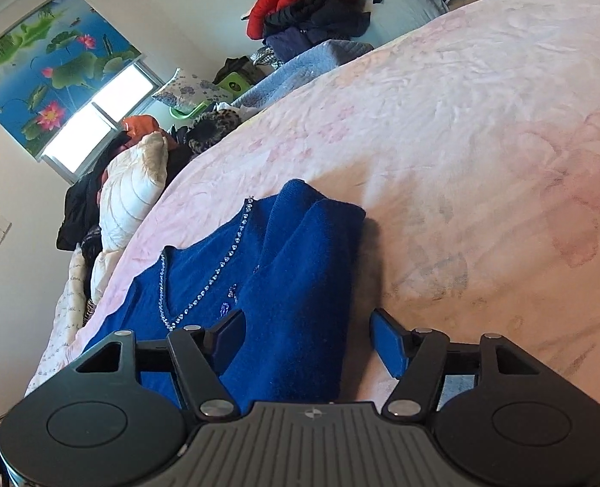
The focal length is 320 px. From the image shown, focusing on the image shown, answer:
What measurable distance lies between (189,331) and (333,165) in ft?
0.696

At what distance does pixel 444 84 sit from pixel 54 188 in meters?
2.282

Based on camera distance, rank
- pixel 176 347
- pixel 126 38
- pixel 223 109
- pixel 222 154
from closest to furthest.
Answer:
pixel 176 347 → pixel 222 154 → pixel 223 109 → pixel 126 38

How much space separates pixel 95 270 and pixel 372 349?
87.9cm

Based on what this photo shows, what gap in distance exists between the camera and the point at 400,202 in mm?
189

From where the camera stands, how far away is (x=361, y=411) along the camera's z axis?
0.056 m

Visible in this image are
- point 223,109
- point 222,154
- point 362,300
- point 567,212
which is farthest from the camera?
point 223,109

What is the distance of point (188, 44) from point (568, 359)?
10.272ft

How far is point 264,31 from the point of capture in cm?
142.4

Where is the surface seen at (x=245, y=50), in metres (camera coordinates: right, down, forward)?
(-0.477, -1.629, 2.309)

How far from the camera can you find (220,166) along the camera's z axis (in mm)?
521

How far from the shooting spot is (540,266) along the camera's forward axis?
0.105m

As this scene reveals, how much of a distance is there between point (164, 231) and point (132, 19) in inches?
105.35

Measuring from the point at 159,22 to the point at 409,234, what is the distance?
10.108 ft

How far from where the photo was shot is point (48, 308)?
1.564 meters

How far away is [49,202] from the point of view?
1619 mm

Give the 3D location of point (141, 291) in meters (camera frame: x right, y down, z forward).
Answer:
(-0.232, 0.071, 0.421)

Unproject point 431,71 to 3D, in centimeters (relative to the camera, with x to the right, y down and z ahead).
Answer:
(12.7, -16.8, 25.9)

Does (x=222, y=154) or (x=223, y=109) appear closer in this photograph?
(x=222, y=154)

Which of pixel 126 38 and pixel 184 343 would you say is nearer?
pixel 184 343

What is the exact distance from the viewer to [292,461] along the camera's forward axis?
43mm

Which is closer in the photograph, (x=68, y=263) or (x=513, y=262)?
(x=513, y=262)

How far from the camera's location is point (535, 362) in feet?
0.209
